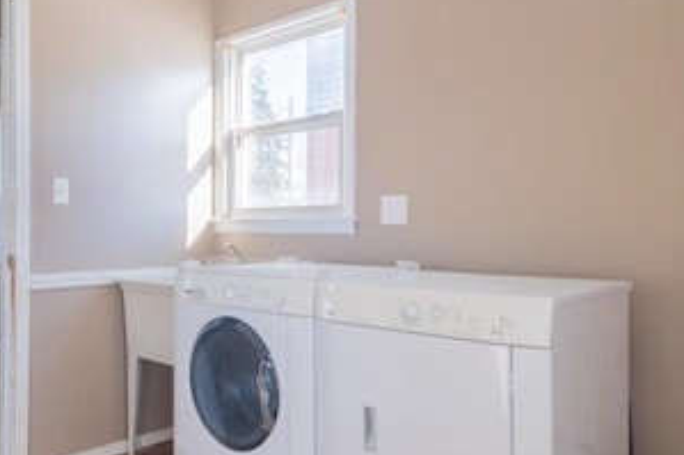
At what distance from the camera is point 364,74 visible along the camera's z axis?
8.79 feet

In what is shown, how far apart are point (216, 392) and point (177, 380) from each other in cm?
17

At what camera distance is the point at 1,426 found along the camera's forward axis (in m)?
2.40

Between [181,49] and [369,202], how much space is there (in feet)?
4.24

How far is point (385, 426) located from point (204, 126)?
202 centimetres

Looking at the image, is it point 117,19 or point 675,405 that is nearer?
point 675,405

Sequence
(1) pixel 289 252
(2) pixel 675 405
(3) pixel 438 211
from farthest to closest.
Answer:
1. (1) pixel 289 252
2. (3) pixel 438 211
3. (2) pixel 675 405

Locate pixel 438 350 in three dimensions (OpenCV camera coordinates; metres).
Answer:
(0.23, 0.31, 1.63)

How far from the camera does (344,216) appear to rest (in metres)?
2.75

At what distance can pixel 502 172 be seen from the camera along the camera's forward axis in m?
2.32

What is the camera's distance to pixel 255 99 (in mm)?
3163

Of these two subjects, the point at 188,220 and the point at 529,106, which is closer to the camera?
the point at 529,106

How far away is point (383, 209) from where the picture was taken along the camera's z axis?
262 cm

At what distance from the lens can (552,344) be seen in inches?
58.7

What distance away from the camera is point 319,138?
291cm

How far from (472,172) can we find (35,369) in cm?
193

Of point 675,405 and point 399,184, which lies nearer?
point 675,405

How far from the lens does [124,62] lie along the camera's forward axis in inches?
110

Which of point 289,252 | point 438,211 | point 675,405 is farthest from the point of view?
point 289,252

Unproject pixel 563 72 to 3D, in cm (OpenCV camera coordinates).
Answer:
(71, -52, 219)

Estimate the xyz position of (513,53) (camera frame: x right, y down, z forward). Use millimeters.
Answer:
(582, -615, 2289)

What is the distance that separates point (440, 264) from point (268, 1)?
156 cm

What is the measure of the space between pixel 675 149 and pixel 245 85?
1.98 m
